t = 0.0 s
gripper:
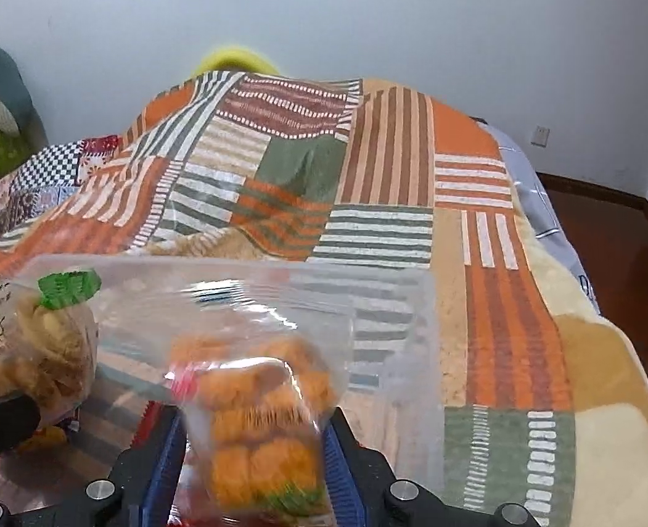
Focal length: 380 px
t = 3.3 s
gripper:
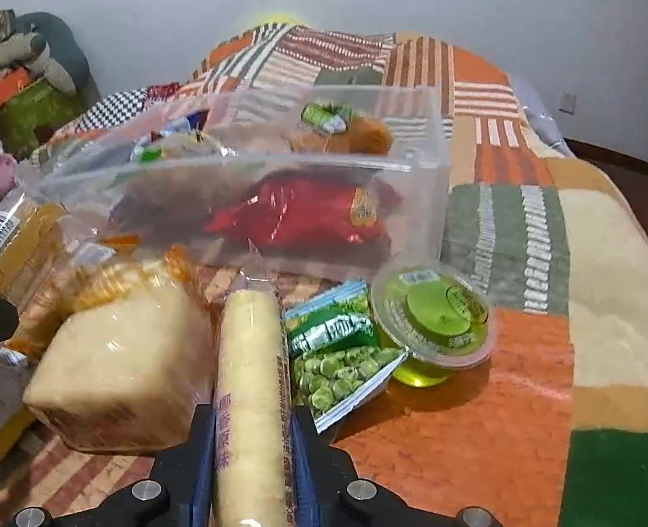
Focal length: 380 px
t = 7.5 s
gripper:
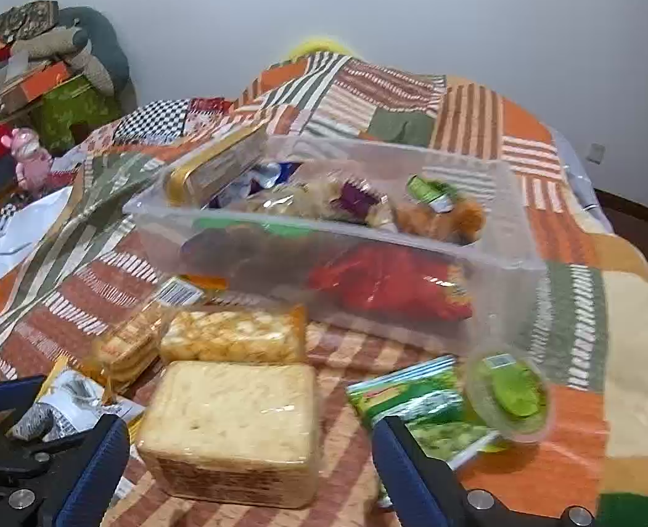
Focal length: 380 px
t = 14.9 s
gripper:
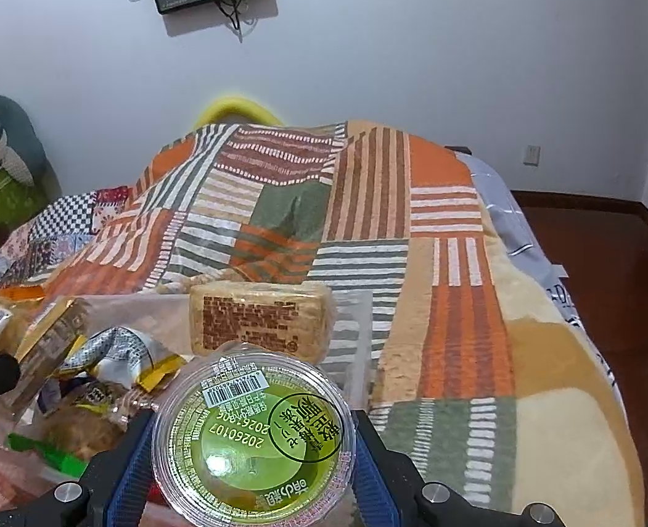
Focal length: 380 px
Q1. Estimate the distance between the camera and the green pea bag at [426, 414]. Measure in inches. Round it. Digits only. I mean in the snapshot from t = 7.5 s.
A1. 6

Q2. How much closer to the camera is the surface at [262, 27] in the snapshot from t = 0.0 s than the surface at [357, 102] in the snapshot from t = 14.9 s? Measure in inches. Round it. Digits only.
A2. 9

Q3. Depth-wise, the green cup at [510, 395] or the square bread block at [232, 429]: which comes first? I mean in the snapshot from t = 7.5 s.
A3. square bread block

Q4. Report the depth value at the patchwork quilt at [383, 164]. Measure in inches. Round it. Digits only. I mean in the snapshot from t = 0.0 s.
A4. 20

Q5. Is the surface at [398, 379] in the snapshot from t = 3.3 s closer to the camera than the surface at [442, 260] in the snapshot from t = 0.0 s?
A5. yes

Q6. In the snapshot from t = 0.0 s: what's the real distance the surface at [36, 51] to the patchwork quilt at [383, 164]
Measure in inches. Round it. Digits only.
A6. 61

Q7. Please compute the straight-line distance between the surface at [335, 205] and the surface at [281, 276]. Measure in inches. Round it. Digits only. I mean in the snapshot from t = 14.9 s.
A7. 6

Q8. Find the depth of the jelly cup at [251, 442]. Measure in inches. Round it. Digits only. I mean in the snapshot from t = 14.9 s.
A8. 4

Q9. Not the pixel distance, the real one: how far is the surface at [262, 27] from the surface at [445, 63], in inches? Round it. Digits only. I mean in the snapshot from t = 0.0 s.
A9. 27

